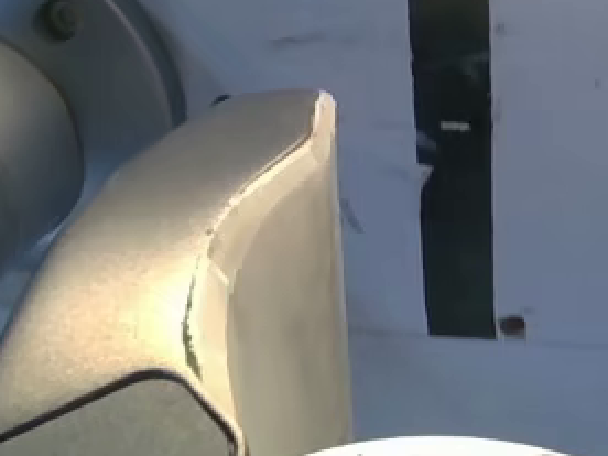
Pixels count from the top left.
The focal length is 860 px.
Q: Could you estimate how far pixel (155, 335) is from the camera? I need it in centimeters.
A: 7.7 cm
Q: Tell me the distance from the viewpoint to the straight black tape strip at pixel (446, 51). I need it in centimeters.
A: 21.8 cm
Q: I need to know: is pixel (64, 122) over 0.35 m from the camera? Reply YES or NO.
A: NO
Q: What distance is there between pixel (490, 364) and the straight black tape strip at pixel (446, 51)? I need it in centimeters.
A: 10.0 cm
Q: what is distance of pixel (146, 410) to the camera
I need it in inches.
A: 2.8 in
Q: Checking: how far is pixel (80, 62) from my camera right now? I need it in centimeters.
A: 22.8 cm
